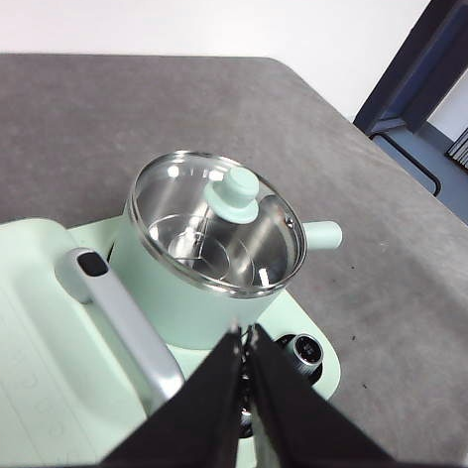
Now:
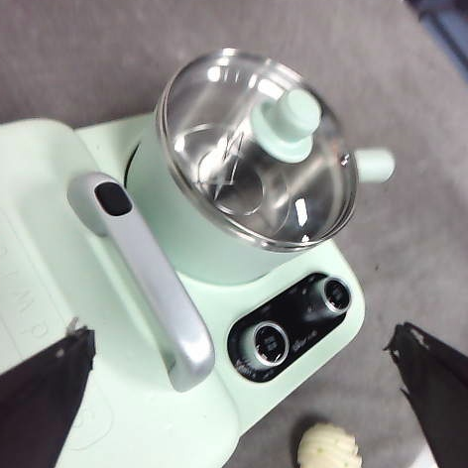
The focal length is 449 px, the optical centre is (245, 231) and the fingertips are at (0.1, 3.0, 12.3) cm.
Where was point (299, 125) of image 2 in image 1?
[243, 191]
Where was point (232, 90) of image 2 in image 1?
[190, 183]
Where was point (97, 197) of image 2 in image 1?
[79, 264]
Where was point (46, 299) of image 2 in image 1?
[35, 356]
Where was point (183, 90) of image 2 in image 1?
[150, 185]
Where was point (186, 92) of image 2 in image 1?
[153, 187]
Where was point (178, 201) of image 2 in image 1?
[153, 268]
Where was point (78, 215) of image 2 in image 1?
[65, 288]
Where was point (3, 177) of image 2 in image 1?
[0, 262]
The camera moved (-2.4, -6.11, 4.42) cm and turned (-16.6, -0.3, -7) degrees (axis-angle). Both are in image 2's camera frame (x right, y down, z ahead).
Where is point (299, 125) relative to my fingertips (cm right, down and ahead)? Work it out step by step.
Same point in image 1: (243, 191)
Lens distortion: small
Corrected for the turn = (243, 191) rotated by (16.6, 0.3, 7) degrees = (259, 53)
Disparity in y = 53 - 125 = -72 px
Pixels from centre = 53 - 231 = -178 px
Depth = (focal length * move down - pixels from centre * move ahead) / disparity = (449 * (-6.11) - (-178) * 4.42) / (-72) = (-2743.39 - (-786.76)) / (-72) = -1956.63 / (-72) = 27.2 cm
Right of the camera = (x - centre x) * depth / focal length = (299 - 245) * 27.2 / 449 = 3.3 cm
Down from the camera = (y - centre y) * depth / focal length = (125 - 231) * 27.2 / 449 = -6.4 cm
From the fingertips = (right, down, depth) - fingertips = (3.3, -6.4, 27.2) - (0.1, 3.0, 12.3) = (3.2, -9.4, 14.9) cm
If I closed now, would that point be between the fingertips? no
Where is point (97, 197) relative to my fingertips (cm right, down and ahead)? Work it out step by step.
Same point in image 1: (79, 264)
Lens distortion: small
Corrected for the turn = (79, 264) rotated by (16.6, 0.3, 7) degrees = (82, 111)
Disparity in y = 111 - 197 = -86 px
Pixels from centre = 111 - 231 = -120 px
Depth = (focal length * move down - pixels from centre * move ahead) / disparity = (449 * (-6.11) - (-120) * 4.42) / (-86) = (-2743.39 - (-530.4)) / (-86) = -2212.99 / (-86) = 25.7 cm
Right of the camera = (x - centre x) * depth / focal length = (97 - 245) * 25.7 / 449 = -8.5 cm
Down from the camera = (y - centre y) * depth / focal length = (197 - 231) * 25.7 / 449 = -1.9 cm
From the fingertips = (right, down, depth) - fingertips = (-8.5, -1.9, 25.7) - (0.1, 3.0, 12.3) = (-8.6, -4.9, 13.4) cm
If I closed now, would that point be between the fingertips? no
